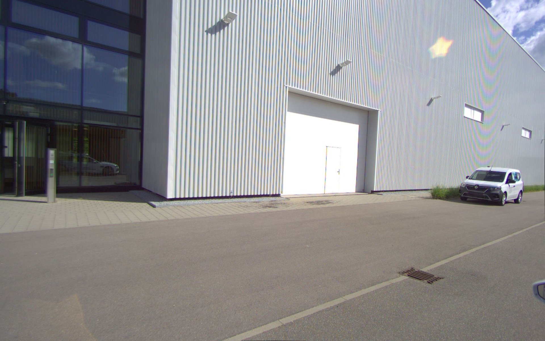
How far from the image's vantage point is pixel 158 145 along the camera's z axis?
31.2 feet

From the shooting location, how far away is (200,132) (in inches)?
366

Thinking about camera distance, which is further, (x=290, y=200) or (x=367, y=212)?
(x=290, y=200)

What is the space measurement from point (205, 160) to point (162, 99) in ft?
7.74

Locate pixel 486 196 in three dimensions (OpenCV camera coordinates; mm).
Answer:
(10103, 1103, 13323)

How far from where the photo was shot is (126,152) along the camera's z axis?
11.5 m

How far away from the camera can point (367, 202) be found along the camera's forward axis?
36.6 feet

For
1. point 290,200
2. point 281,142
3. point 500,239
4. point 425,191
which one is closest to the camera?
point 500,239

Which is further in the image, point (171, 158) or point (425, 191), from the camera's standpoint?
point (425, 191)

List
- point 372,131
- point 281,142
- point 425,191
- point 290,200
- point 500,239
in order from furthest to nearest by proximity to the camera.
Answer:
point 425,191, point 372,131, point 281,142, point 290,200, point 500,239

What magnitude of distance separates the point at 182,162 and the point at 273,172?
3689mm

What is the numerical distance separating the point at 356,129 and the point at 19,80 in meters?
14.4

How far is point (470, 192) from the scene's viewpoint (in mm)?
14080

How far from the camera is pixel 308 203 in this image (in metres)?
10.2

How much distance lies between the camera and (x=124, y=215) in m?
6.79

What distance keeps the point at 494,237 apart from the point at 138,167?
40.2ft

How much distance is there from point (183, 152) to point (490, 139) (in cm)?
2897

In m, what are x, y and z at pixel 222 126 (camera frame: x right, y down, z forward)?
(-1.83, -1.56, 9.80)

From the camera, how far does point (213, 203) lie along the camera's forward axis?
8844mm

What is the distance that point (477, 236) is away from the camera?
6863mm

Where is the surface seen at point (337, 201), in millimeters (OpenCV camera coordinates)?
(2428, 1081, 10863)

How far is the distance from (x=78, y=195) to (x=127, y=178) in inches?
198

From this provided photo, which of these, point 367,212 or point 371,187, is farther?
point 371,187
